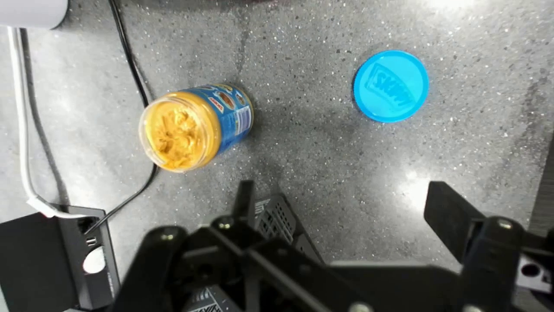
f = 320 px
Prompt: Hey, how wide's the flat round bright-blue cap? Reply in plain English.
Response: The estimated width of the flat round bright-blue cap is 2.9 inches.

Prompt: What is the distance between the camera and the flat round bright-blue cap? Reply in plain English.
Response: The photo places the flat round bright-blue cap at a depth of 12.6 inches.

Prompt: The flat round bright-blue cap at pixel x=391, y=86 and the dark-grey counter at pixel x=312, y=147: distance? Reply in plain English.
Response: The straight-line distance between the flat round bright-blue cap and the dark-grey counter is 4.4 inches.

